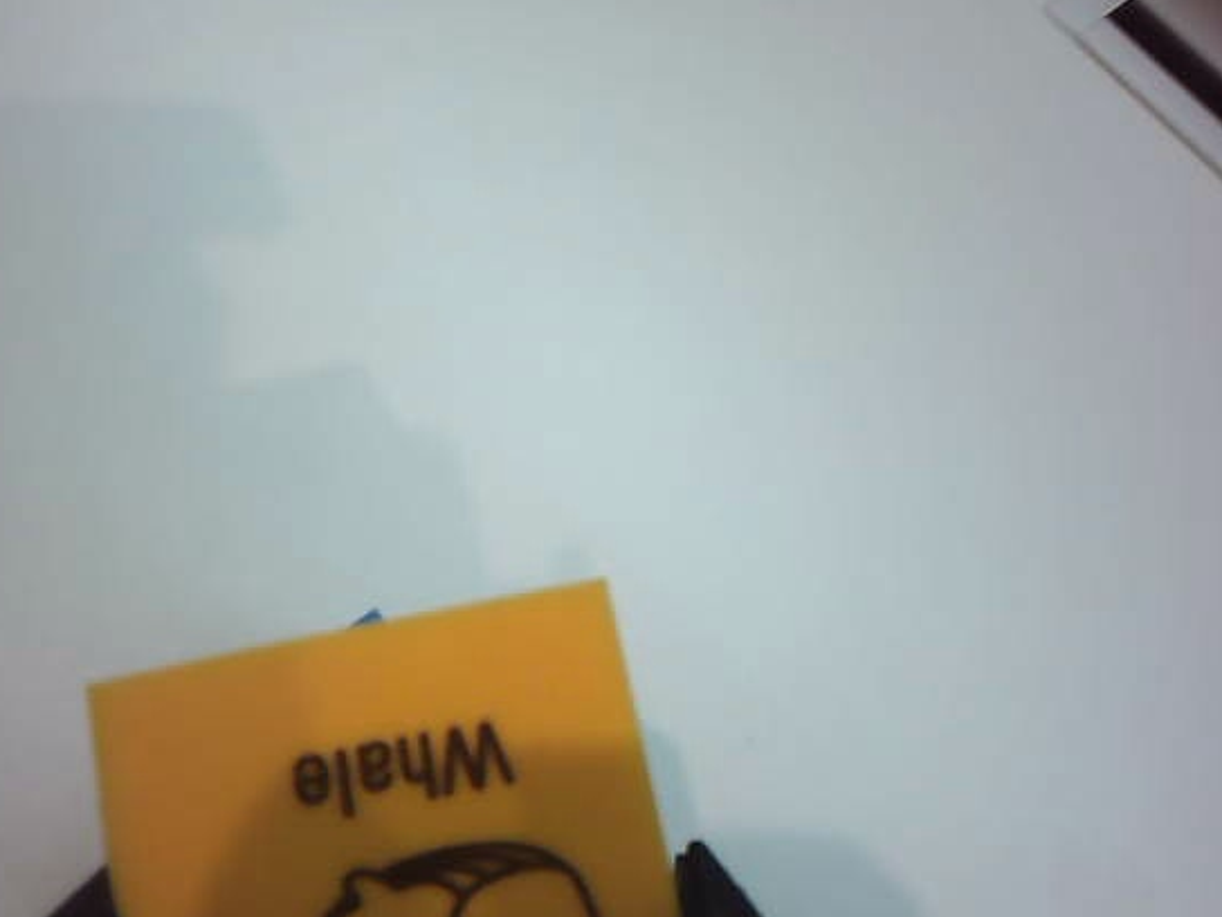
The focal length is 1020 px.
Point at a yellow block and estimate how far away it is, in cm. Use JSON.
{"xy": [387, 812], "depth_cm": 9.4}
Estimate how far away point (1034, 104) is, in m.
0.281
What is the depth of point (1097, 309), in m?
0.262
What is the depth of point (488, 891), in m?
0.092
